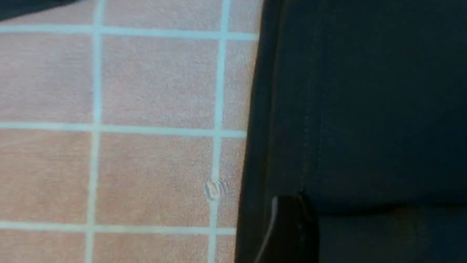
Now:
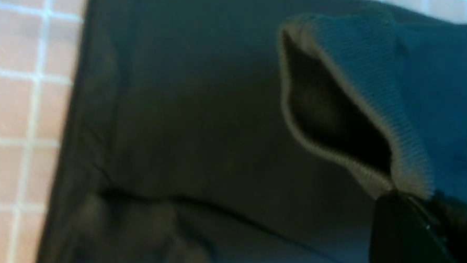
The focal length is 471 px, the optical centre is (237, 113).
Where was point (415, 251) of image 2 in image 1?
on the gripper
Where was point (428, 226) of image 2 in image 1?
on the gripper
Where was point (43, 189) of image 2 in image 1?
[249, 6]
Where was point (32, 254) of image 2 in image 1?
[241, 97]
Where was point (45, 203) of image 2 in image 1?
[254, 26]
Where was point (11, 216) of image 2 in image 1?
[211, 44]
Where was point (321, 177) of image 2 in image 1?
out of view
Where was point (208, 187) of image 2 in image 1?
out of view
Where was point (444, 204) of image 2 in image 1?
on the gripper
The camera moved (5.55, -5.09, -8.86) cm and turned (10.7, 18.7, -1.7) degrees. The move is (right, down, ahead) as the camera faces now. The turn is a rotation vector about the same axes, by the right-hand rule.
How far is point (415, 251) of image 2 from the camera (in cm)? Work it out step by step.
In image 1: it moves with the camera, so can't triangulate
Estimated depth ≈ 9.2 cm
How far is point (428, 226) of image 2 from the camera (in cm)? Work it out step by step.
In image 1: it moves with the camera, so can't triangulate
Estimated depth ≈ 9.9 cm
